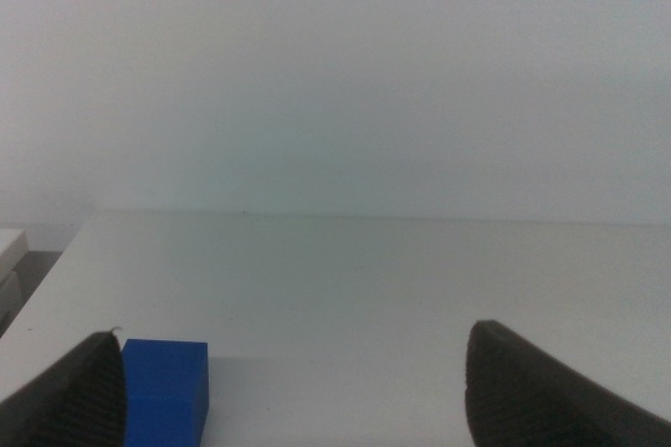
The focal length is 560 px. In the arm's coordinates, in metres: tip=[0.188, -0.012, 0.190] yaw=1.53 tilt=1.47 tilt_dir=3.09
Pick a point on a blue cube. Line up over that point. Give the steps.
Blue cube: at (167, 391)
Going straight down, the gripper lands: below the picture
Error right in the picture: about -0.055 m
Error up in the picture: about 0.143 m
Picture right, in the arm's axes = (cos(yaw), sin(yaw)) = (cos(1.53), sin(1.53)) = (0.041, 0.999)
Picture up, in the arm's axes = (-sin(yaw), cos(yaw)) = (-0.999, 0.041)
Move = error right * picture right + error up * picture up = -0.055 * (0.041, 0.999) + 0.143 * (-0.999, 0.041) = (-0.145, -0.049) m
Goal = tip + move = (0.188, -0.012) + (-0.145, -0.049) = (0.043, -0.061) m
Length of the move = sqrt((-0.145)^2 + (-0.049)^2) = 0.153 m
Lined up before the move (within 0.02 m)? 0.153 >= 0.02, so no
